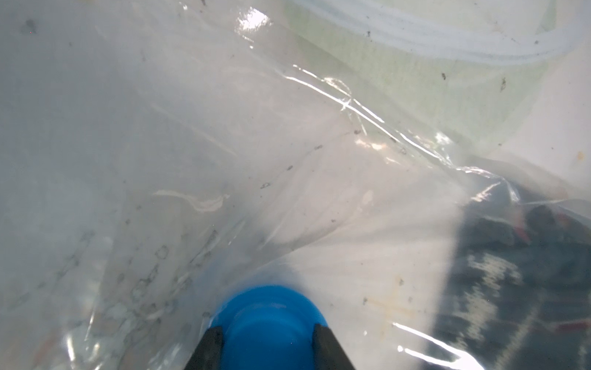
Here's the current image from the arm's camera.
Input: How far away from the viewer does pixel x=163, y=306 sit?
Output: roughly 8.9 cm
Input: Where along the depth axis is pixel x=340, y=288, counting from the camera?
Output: roughly 11.9 cm
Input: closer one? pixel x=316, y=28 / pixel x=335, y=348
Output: pixel x=335, y=348
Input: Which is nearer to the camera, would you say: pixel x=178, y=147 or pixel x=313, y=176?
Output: pixel x=178, y=147
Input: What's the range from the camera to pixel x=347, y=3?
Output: roughly 12.3 cm
